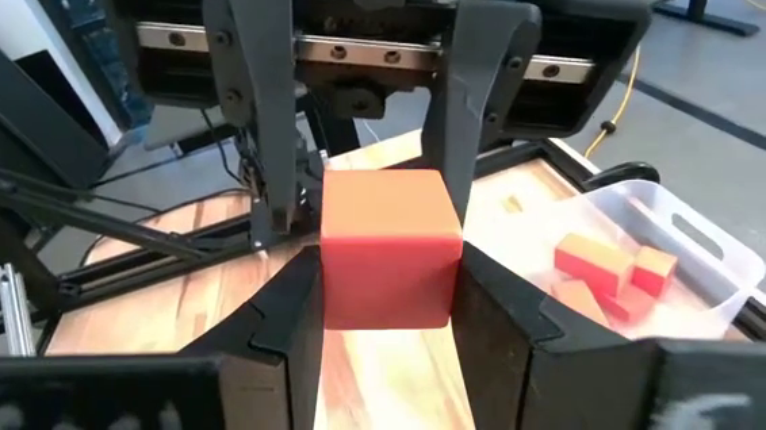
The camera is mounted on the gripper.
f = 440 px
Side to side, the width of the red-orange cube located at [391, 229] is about 1.2 in.
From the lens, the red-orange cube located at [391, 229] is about 3.7 in away.
